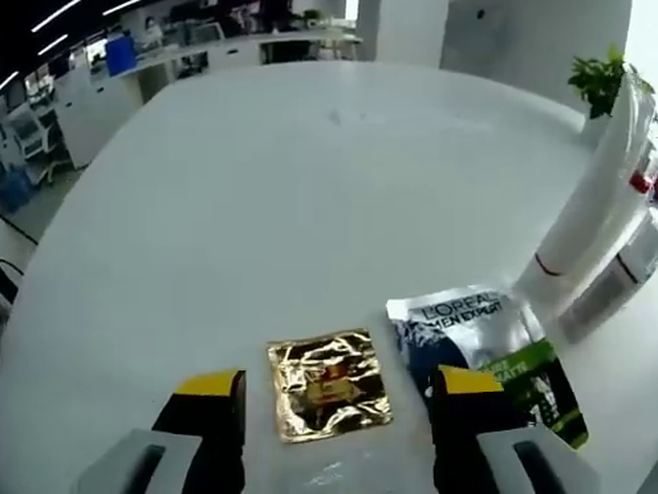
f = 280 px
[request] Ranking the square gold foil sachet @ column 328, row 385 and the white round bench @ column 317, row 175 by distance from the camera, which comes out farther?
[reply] the white round bench
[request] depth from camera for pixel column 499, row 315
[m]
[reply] 0.180 m
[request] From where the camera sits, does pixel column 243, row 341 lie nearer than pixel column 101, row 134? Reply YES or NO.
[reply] YES
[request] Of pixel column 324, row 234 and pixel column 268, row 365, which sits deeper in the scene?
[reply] pixel column 324, row 234
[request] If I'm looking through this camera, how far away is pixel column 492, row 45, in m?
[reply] 1.878 m
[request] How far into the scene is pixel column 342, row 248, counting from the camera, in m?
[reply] 0.223 m
